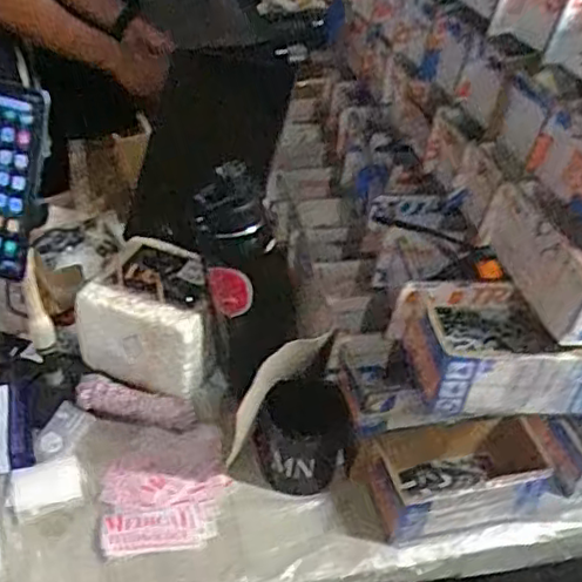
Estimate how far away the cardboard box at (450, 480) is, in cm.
71.1
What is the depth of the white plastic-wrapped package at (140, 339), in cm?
80.4
